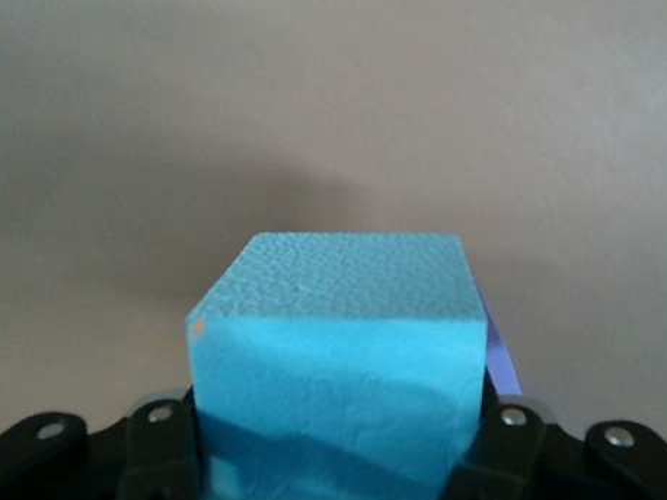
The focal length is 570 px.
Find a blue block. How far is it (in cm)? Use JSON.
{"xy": [340, 343], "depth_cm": 10.7}
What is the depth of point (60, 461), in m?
0.101
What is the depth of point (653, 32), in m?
0.224
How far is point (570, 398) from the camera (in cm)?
25.2
